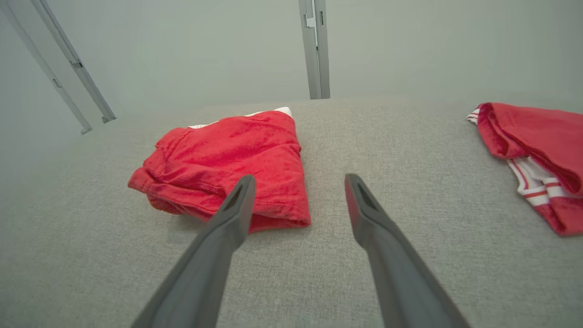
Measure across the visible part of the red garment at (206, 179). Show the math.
Physical size: about 15.2 cm
Endpoints: (136, 189), (302, 166)
Size in the image = sqrt((302 - 136)^2 + (189 - 166)^2) = 168 px
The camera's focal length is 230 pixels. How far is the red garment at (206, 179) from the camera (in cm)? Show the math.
Distance from the camera = focal length * physical size / size in the image = 230 * 15.2 / 168 = 20.8 cm
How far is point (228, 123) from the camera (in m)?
0.268
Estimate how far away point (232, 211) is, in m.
0.086
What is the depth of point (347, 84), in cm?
74.6
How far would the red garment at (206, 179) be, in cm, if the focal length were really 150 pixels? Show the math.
Distance from the camera = focal length * physical size / size in the image = 150 * 15.2 / 168 = 13.6 cm
